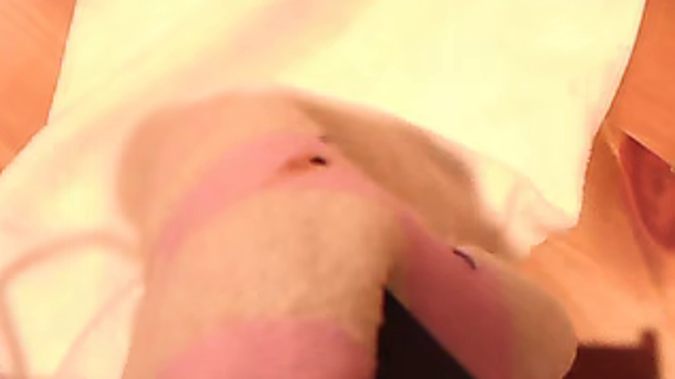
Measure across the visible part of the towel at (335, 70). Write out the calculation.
Real size: about 19.5 cm
Edge pixels: (78, 8), (593, 133)
Size in the image = sqrt((593 - 78)^2 + (133 - 8)^2) = 530 px
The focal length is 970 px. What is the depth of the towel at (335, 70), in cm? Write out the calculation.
Distance = focal length * real size / size in the image = 970 * 19.5 / 530 = 35.7 cm
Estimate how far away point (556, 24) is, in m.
0.342
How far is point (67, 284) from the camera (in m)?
0.340
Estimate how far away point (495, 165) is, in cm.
33.1
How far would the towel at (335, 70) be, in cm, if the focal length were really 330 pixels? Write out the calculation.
Distance = focal length * real size / size in the image = 330 * 19.5 / 530 = 12.1 cm
